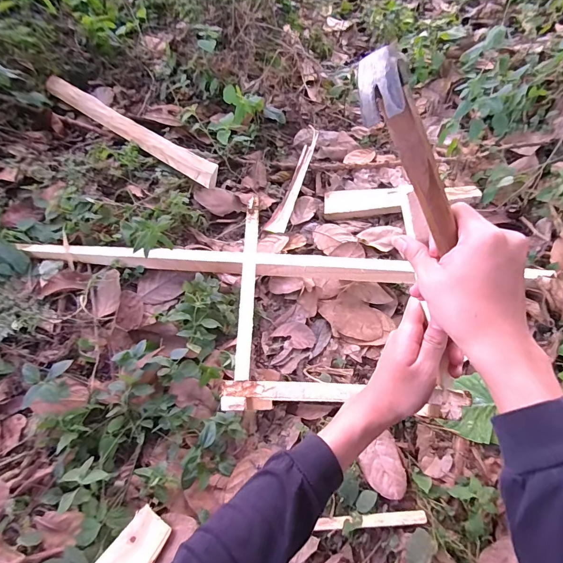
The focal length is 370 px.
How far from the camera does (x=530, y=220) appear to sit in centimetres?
78.1

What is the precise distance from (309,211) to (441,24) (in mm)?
893

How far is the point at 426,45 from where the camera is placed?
1097 millimetres

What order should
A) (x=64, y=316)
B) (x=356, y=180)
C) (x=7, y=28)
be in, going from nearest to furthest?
1. (x=64, y=316)
2. (x=356, y=180)
3. (x=7, y=28)

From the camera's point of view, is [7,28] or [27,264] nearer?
[27,264]

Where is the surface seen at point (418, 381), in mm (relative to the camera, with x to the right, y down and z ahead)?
(133, 97, 354)

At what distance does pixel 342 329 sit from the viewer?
2.358ft

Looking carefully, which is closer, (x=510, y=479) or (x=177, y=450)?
(x=510, y=479)

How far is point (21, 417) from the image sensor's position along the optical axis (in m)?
0.63

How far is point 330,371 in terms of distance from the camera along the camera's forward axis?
68.5cm

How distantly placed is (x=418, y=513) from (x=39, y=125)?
1.23m

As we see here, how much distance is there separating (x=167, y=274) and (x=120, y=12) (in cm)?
95.4

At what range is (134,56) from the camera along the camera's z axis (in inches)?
44.57

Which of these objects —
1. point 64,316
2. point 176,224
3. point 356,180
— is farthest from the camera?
point 356,180

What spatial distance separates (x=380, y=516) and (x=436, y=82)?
109.0 centimetres

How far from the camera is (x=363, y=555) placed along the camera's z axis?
0.53 meters

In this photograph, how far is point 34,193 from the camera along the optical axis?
0.80 meters

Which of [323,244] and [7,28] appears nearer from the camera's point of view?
[323,244]

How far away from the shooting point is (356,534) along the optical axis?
0.54m

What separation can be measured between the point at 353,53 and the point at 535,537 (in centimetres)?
136.7

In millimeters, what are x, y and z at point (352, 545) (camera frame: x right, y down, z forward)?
(105, 388, 534)

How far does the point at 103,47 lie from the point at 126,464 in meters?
1.13

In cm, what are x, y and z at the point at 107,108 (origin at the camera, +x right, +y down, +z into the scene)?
(-45.8, -45.3, 98.5)
